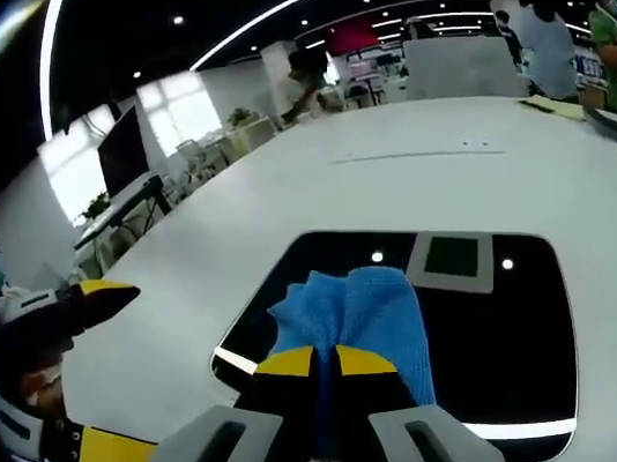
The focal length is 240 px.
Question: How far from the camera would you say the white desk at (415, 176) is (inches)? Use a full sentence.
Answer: Looking through the camera, the white desk at (415, 176) is about 10.6 inches away.

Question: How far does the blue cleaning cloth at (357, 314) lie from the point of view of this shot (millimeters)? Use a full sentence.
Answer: The camera is separated from the blue cleaning cloth at (357, 314) by 117 millimeters.

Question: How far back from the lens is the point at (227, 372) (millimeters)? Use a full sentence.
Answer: From the viewpoint of this photo, the point at (227, 372) is 136 millimeters away.

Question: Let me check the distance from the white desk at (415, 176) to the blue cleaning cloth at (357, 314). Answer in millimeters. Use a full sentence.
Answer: As the crow flies, the white desk at (415, 176) to the blue cleaning cloth at (357, 314) is 216 millimeters.

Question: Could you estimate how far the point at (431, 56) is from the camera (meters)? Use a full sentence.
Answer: The distance from the camera to the point at (431, 56) is 0.658 meters.

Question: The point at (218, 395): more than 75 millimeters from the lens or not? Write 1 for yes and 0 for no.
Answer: 1

